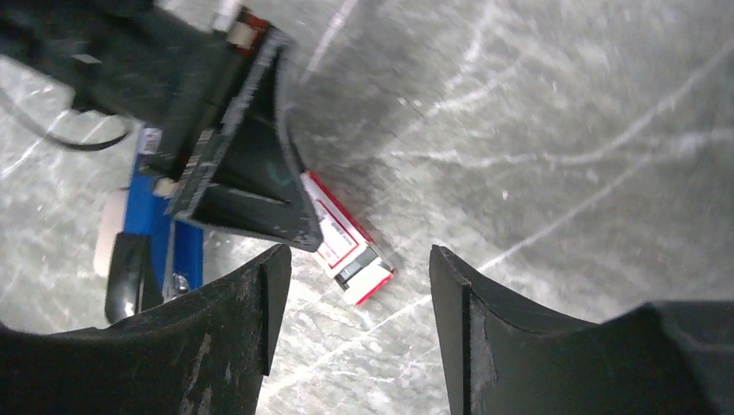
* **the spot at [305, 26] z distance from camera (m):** 0.27
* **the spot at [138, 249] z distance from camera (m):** 0.24
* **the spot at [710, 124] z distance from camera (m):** 0.22
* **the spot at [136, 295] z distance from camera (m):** 0.24
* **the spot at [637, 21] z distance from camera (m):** 0.23
